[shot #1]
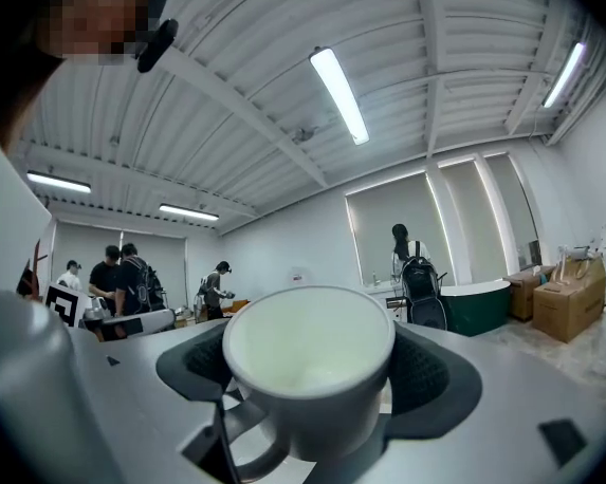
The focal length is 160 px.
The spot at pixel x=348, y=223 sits 12.1 feet from the camera.
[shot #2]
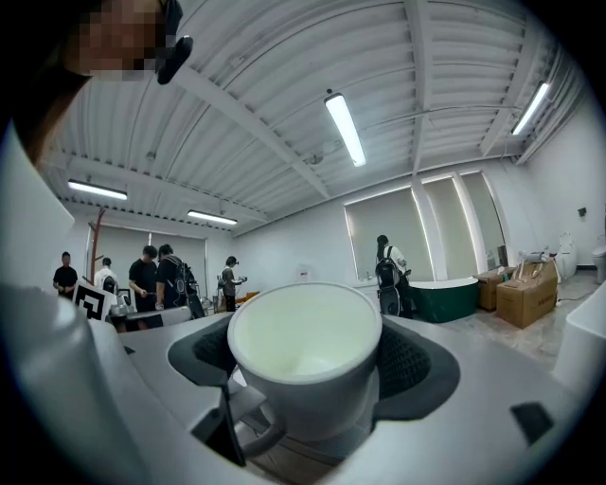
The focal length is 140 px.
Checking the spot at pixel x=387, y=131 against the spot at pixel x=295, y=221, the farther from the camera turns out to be the spot at pixel x=295, y=221.
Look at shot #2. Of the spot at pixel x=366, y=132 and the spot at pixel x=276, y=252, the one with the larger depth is the spot at pixel x=276, y=252.
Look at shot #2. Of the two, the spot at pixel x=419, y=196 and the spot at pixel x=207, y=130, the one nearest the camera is the spot at pixel x=207, y=130.
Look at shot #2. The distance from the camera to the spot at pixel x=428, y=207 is 9.6 feet.
